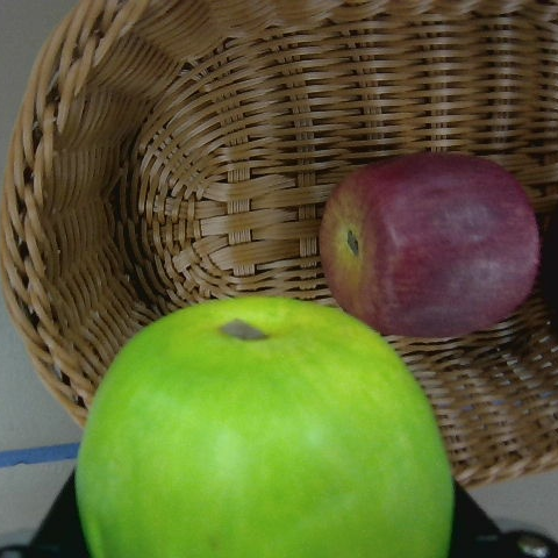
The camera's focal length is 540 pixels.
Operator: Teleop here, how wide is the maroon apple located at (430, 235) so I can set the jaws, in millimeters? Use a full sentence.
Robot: From the image, the width of the maroon apple located at (430, 235) is estimated at 84 millimeters.
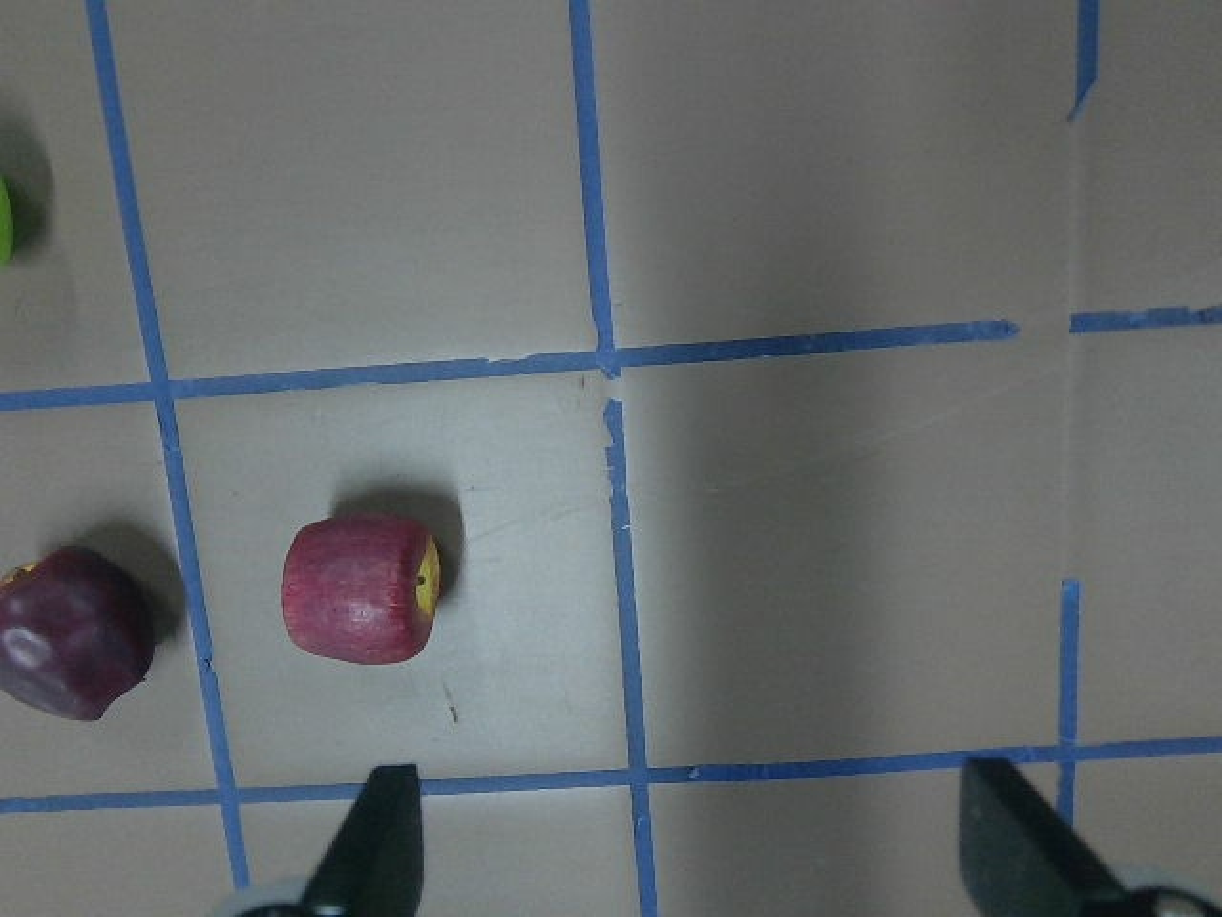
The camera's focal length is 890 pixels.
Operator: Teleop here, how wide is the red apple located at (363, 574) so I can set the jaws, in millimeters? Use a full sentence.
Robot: From the image, the width of the red apple located at (363, 574) is estimated at 74 millimeters.
